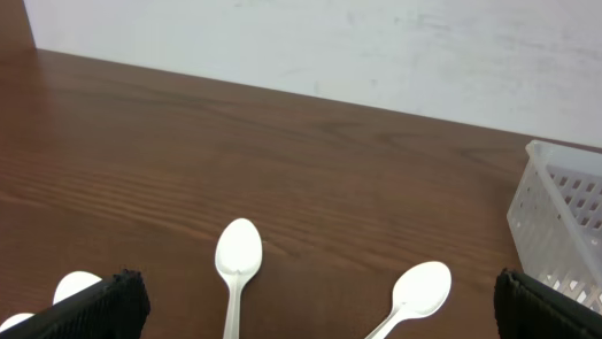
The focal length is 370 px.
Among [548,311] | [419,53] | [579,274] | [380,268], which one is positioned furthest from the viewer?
[419,53]

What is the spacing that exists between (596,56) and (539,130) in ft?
0.42

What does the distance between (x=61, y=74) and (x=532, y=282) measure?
2.187 ft

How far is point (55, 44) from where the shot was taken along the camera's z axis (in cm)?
63.9

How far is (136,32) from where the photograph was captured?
601mm

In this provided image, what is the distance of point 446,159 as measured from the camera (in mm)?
495

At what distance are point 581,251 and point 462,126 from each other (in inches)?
14.41

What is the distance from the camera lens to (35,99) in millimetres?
501

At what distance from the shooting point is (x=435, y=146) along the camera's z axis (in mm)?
519

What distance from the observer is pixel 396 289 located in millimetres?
300

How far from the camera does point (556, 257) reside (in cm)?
27.8

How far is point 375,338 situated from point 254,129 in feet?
1.03

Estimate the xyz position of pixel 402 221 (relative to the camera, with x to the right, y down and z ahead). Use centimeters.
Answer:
(10.4, 5.3, 37.9)

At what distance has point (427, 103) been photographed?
0.58m

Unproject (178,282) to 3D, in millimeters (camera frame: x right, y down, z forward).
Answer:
(-93, 86, 292)

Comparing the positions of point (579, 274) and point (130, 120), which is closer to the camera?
point (579, 274)

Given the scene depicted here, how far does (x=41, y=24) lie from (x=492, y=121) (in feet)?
2.46

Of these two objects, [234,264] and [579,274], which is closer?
[579,274]

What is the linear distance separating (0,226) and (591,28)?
0.70 meters

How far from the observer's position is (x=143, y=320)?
99 mm

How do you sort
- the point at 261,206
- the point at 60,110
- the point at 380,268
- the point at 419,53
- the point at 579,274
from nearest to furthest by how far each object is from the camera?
the point at 579,274 → the point at 380,268 → the point at 261,206 → the point at 60,110 → the point at 419,53

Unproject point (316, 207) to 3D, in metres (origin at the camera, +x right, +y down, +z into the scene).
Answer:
(0.016, 0.038, 0.383)

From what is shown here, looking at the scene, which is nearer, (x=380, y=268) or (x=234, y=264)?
(x=234, y=264)
